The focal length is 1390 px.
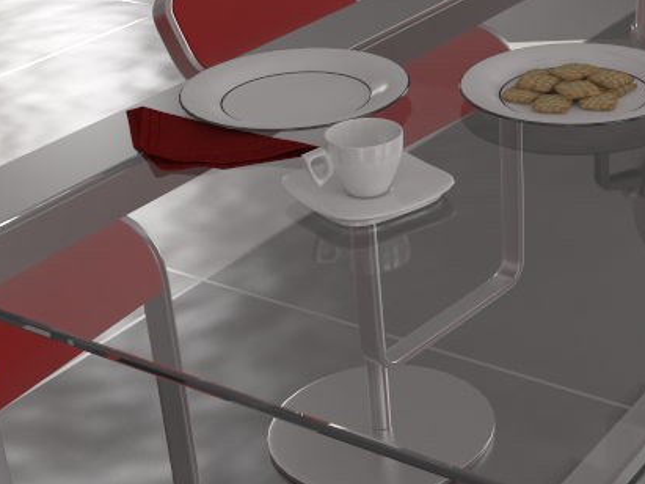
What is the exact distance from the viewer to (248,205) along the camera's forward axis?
113cm

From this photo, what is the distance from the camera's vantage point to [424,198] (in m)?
1.09

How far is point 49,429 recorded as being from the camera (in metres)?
2.70

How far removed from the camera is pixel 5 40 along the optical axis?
4.87 metres

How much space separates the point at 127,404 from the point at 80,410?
0.09m

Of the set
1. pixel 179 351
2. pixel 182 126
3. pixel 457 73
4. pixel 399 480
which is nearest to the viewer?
pixel 179 351

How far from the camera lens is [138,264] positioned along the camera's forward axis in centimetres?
105

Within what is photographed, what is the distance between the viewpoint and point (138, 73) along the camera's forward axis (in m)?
4.48

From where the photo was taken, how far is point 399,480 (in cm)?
242

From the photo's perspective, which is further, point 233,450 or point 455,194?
point 233,450

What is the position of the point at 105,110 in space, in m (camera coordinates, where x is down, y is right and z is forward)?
(-0.38, -0.63, 4.20)

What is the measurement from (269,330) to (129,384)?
191 cm

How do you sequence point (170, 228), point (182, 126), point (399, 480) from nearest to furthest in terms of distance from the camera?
1. point (170, 228)
2. point (182, 126)
3. point (399, 480)

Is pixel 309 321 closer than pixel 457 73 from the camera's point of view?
Yes

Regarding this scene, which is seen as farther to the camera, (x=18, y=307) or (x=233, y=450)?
(x=233, y=450)

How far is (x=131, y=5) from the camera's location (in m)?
5.14

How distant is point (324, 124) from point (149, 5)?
13.1ft

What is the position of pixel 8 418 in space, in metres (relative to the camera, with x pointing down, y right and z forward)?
(0.34, -0.60, 2.75)

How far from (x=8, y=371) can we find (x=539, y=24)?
2.26 ft

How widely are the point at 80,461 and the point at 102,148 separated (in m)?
1.44

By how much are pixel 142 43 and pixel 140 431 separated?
233 centimetres

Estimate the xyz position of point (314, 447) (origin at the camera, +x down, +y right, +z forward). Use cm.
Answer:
(37, -1, 254)

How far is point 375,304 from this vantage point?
968 mm
